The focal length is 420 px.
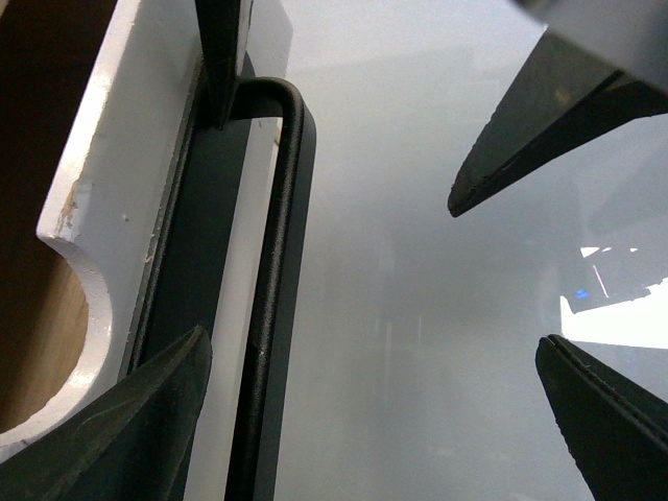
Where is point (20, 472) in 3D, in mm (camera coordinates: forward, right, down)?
(59, -44, 31)

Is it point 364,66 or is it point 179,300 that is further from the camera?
point 364,66

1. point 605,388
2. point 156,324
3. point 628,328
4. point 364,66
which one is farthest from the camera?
point 364,66

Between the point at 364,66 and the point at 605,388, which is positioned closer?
the point at 605,388

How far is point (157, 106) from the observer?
0.372ft

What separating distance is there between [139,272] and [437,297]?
0.203m

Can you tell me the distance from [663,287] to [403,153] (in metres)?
0.181

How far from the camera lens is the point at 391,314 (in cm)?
27.5

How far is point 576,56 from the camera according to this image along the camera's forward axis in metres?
0.085

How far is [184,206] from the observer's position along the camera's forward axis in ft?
0.379

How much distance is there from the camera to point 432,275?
27.5 cm

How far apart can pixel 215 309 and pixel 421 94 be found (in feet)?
0.874

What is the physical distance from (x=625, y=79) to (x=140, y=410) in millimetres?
107

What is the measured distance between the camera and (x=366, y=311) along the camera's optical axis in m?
0.281

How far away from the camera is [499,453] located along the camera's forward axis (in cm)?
22.8

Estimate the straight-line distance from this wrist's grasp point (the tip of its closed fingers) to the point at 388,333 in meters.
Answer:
0.174

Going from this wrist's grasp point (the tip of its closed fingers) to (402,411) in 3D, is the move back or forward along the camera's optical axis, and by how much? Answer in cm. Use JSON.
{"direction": "forward", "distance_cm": 15.1}

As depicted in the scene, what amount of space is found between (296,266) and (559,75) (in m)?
0.077

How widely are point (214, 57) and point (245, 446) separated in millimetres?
104

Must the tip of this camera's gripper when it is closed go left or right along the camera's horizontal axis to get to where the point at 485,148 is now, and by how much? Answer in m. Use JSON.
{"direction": "right", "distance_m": 0.031}

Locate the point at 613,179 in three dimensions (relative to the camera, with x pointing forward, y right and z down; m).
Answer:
(0.257, 0.175, -0.048)

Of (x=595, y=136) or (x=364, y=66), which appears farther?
(x=364, y=66)

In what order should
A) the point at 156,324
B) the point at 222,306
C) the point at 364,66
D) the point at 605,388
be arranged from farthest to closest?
the point at 364,66, the point at 222,306, the point at 156,324, the point at 605,388

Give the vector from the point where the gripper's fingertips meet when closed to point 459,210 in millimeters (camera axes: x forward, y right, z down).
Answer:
(22, 29, -35)

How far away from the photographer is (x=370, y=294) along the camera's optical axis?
284 mm

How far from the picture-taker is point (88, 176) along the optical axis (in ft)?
0.300

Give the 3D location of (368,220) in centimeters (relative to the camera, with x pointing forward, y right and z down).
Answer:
(30.3, 2.6, -2.6)
